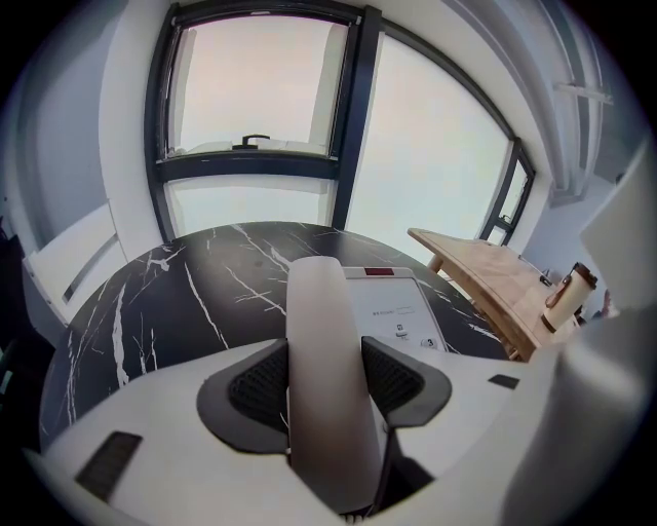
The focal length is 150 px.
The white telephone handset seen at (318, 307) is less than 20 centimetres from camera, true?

yes

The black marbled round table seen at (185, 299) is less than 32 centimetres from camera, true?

yes

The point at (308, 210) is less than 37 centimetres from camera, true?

no

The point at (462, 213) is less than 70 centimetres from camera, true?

no

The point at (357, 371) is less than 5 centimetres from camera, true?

no

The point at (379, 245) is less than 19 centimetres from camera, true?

no

